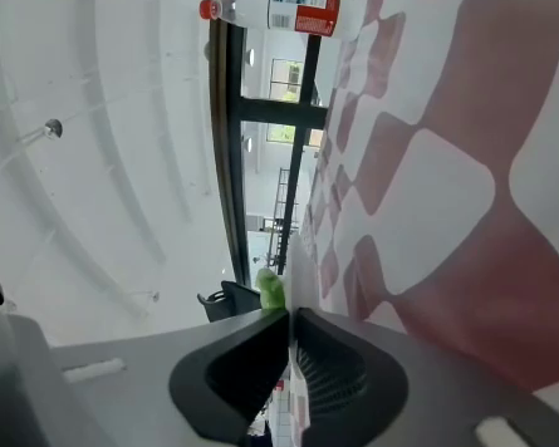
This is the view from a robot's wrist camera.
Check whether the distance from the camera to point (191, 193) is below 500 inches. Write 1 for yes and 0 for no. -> 1
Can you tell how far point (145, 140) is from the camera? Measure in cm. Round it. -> Roughly 339 centimeters
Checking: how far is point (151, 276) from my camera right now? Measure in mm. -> Roughly 4236 millimeters
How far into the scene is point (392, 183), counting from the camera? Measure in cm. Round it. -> Roughly 13 centimeters
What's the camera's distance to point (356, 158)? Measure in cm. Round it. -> Roughly 21 centimeters
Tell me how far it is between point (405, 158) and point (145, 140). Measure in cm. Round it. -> Roughly 468 centimeters
